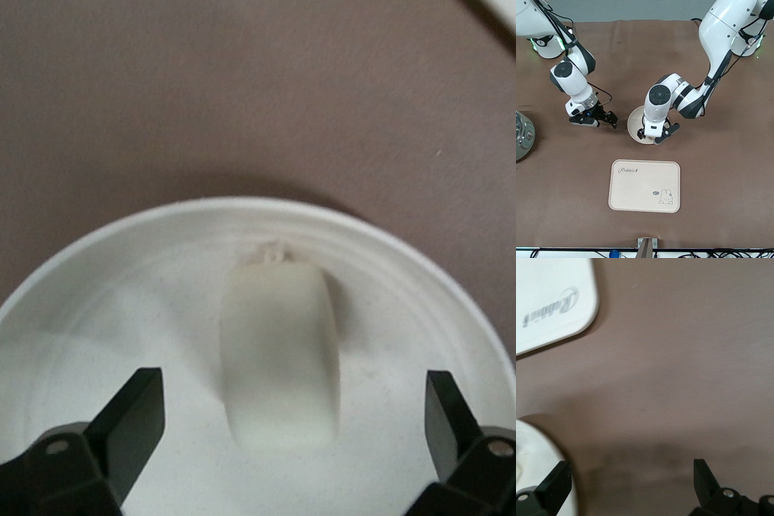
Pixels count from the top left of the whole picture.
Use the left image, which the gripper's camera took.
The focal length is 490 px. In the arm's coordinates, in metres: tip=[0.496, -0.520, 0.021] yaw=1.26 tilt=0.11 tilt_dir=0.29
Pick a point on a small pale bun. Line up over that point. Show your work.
Small pale bun: at (278, 352)
Going straight down, the gripper lands at: (293, 400)
Offset right in the picture ≈ -0.004 m
Offset up in the picture ≈ 0.016 m
Picture right, in the arm's axes = (cos(yaw), sin(yaw)) = (cos(1.26), sin(1.26)) = (0.306, 0.952)
Picture up, in the arm's axes = (-sin(yaw), cos(yaw)) = (-0.952, 0.306)
Move = offset right × picture right + offset up × picture up = -0.004 × (0.306, 0.952) + 0.016 × (-0.952, 0.306) = (-0.016, 0.001) m
Target = tip + move = (0.496, -0.520) + (-0.016, 0.001) = (0.480, -0.519) m
Length of the move = √((-0.016)² + 0.001²) = 0.016 m
Lined up already (within 0.02 m)? 0.016 < 0.02, so yes
